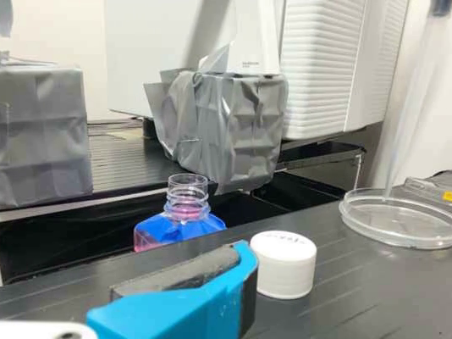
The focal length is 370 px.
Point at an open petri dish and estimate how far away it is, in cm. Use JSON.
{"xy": [403, 217], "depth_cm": 34.0}
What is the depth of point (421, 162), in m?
0.64
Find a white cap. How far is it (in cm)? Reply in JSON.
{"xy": [283, 265], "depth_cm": 20.7}
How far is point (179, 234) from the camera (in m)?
0.30
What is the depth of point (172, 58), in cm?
54.3
